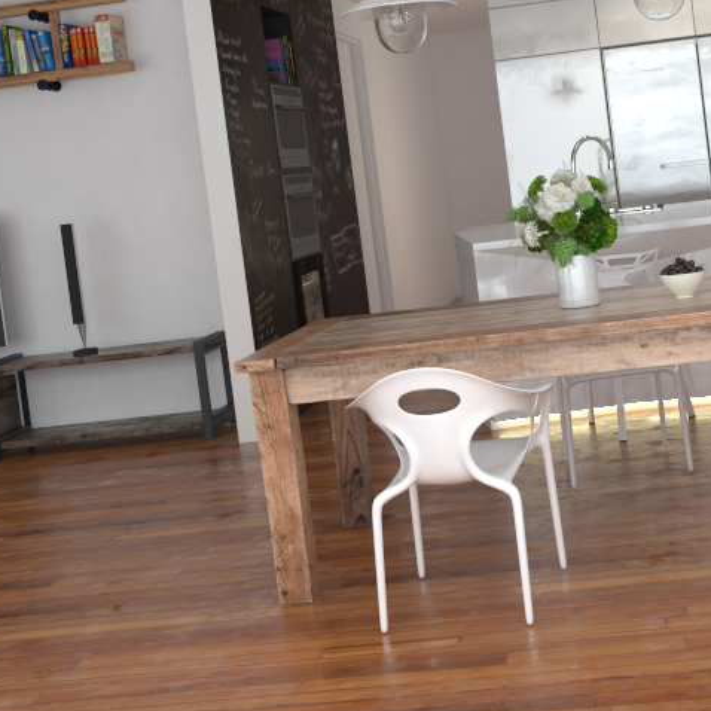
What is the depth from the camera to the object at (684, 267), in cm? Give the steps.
Edges: (659, 272), (702, 266)
Real size across the view ~ 13.6 cm
Apparent size = sqrt((702 - 659)**2 + (272 - 266)**2) = 43 px
Focal length ~ 1320 px
Distance = focal length * real size / apparent size = 1320 * 13.6 / 43 = 417.5 cm
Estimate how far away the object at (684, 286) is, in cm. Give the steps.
Edges: (660, 280), (704, 274)
Real size across the view ~ 13.9 cm
Apparent size = sqrt((704 - 660)**2 + (280 - 274)**2) = 44 px
Distance = focal length * real size / apparent size = 1320 * 13.9 / 44 = 417.0 cm
